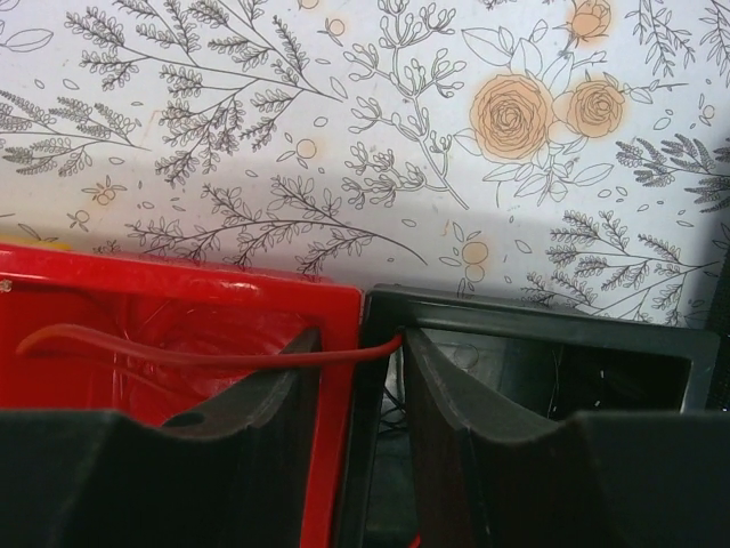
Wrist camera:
Where in the image do you see the black bin, and how far from the camera (in millimetres)? Write "null" for anything that's not in the picture. -> (536,330), 151 mm
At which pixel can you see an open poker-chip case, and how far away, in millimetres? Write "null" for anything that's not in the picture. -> null
Is a red bin in the frame? -> yes
